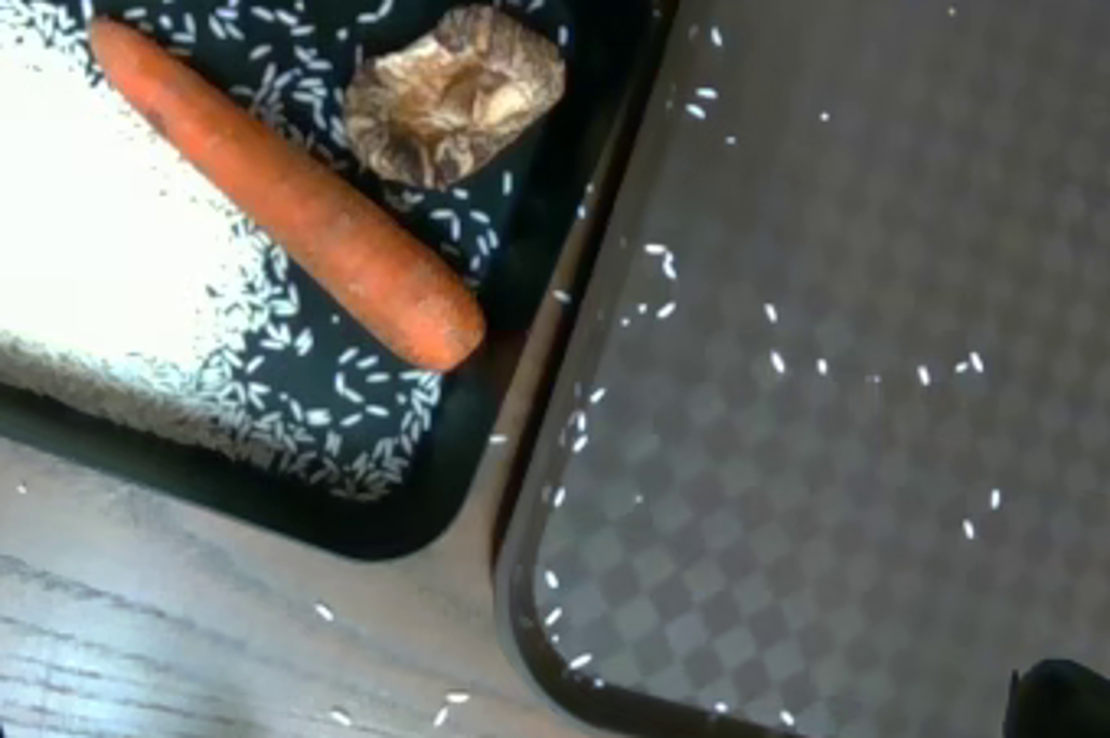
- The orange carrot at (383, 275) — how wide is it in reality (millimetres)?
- about 22 mm
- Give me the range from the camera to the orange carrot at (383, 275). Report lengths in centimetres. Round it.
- about 29 cm
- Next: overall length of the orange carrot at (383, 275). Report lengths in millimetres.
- about 132 mm
